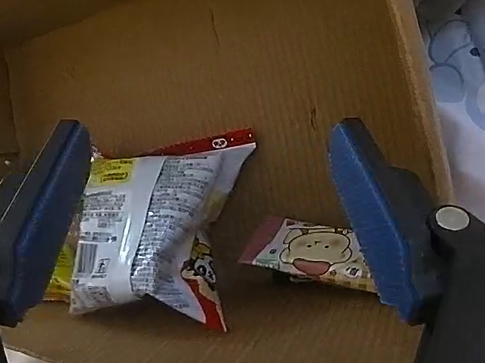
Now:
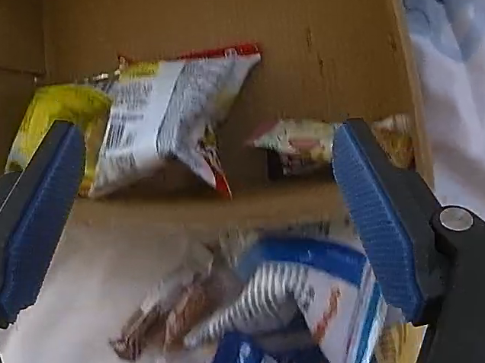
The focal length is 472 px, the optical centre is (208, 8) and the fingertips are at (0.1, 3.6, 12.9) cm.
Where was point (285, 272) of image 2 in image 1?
out of view
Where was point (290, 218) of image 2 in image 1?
out of view
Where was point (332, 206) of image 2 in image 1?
out of view
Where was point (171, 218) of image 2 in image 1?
out of view
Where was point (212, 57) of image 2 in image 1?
[196, 152]
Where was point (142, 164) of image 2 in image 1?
[117, 299]
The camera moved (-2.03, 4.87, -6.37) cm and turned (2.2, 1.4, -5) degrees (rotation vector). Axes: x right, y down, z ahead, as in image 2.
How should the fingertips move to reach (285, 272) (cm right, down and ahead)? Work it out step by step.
In image 1: out of view, so can't triangulate
Depth ≈ 17.8 cm
Right of the camera ≈ 3.3 cm
Down from the camera ≈ 11.4 cm
From the fingertips = (right, down, depth) − fingertips = (3.3, 11.4, 17.8) − (0.1, 3.6, 12.9) = (3.2, 7.8, 4.9) cm
Would closing now pinch that exact spot? no
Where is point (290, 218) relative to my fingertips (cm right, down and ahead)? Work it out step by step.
In image 1: out of view, so can't triangulate
Depth ≈ 17.8 cm
Right of the camera ≈ 3.4 cm
Down from the camera ≈ 8.6 cm
From the fingertips = (right, down, depth) − fingertips = (3.4, 8.6, 17.8) − (0.1, 3.6, 12.9) = (3.3, 5.0, 4.9) cm
Would closing now pinch that exact spot? no
